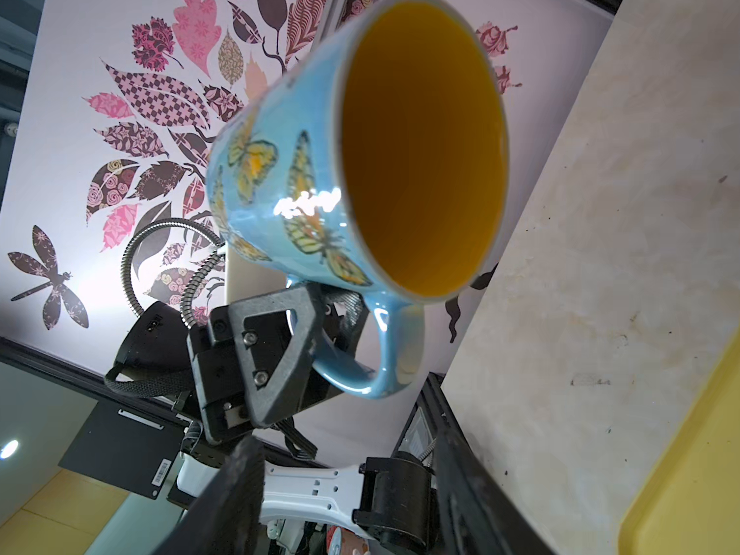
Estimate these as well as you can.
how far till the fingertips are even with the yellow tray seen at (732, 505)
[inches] 2.2 inches
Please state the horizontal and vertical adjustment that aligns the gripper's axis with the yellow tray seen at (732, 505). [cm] 24.4 centimetres to the right; 13.5 centimetres down
